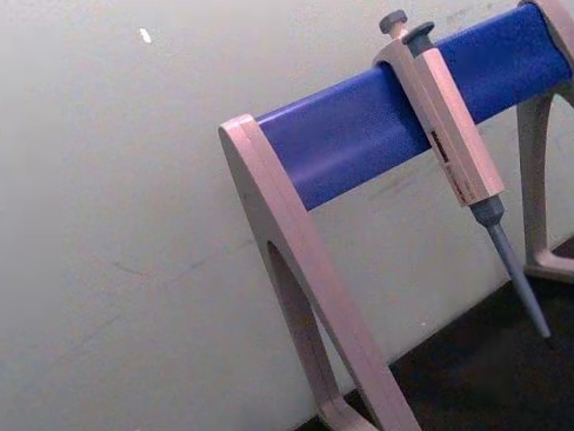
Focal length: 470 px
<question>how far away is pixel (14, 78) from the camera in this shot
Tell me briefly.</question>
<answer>Estimated at 31.7 centimeters.</answer>
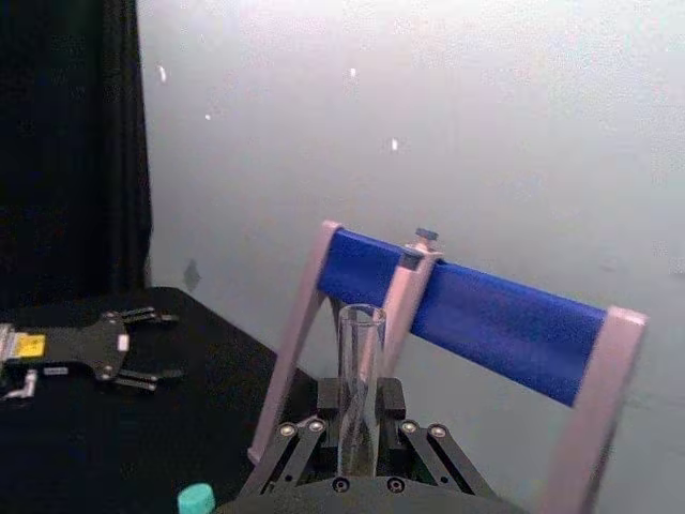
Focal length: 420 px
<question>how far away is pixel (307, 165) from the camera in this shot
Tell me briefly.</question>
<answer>Estimated at 62.0 centimeters.</answer>
